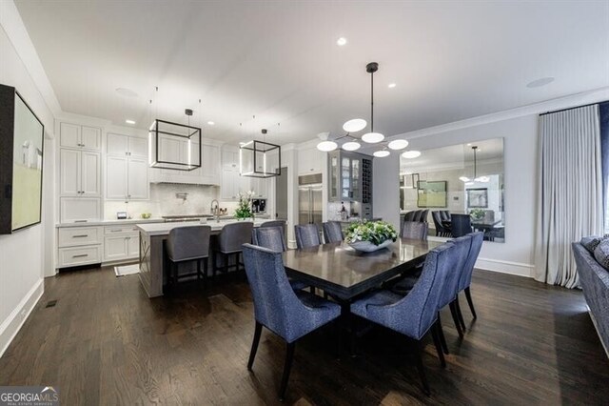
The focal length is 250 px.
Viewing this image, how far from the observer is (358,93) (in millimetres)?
3615

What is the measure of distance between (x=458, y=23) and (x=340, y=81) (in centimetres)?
137

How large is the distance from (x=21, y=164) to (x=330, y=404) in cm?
325

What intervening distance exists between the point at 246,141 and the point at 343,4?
4650 mm

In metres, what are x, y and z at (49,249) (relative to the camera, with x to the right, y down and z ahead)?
(-4.26, 0.77, 4.16)

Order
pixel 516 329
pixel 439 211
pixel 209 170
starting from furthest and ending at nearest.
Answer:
pixel 209 170 → pixel 439 211 → pixel 516 329

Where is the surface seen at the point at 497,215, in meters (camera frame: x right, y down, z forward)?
(3.47, 0.23, 4.48)

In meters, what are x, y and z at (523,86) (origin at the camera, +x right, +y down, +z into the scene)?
(3.00, -1.59, 3.41)

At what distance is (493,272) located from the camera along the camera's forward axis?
445 cm

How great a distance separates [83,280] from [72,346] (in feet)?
7.63

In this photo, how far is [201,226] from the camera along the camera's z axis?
3330 mm

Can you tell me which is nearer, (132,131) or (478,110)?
(478,110)

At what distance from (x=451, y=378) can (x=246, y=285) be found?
9.09 feet

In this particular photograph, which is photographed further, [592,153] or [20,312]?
[592,153]

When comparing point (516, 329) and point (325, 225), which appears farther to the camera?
point (325, 225)

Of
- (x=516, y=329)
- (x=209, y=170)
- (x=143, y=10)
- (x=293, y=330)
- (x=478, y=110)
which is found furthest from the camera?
(x=209, y=170)

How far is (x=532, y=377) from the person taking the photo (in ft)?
5.93

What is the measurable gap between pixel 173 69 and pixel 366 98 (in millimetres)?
2646

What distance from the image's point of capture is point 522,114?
4207 millimetres

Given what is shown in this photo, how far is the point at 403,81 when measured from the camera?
3.25 metres

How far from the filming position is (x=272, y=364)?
197cm

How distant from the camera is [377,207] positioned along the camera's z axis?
20.7ft

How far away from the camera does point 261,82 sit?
10.8 ft
